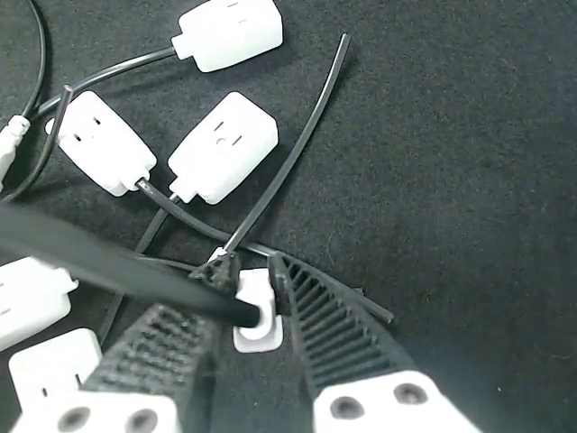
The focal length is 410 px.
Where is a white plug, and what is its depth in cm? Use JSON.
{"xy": [99, 142], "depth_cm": 19.6}
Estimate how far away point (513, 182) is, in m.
0.195
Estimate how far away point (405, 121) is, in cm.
20.8
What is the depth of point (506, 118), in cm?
20.5
